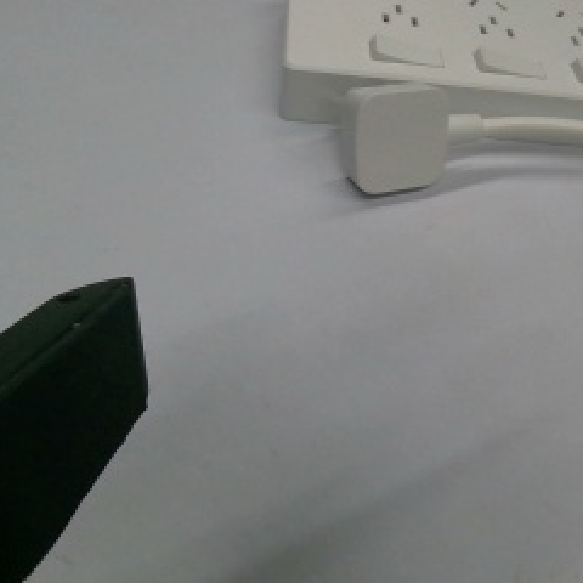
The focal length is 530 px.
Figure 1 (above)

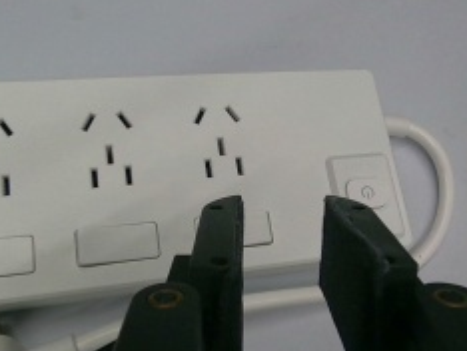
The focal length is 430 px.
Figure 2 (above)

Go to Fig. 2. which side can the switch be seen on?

left

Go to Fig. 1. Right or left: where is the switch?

right

